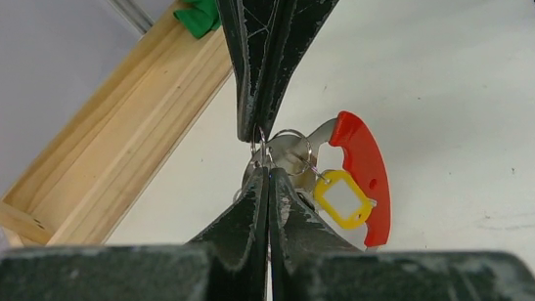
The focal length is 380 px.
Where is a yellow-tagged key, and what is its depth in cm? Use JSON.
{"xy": [330, 191], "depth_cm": 19.6}
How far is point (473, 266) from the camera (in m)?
0.033
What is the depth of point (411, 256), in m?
0.033
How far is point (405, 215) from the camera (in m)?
0.287
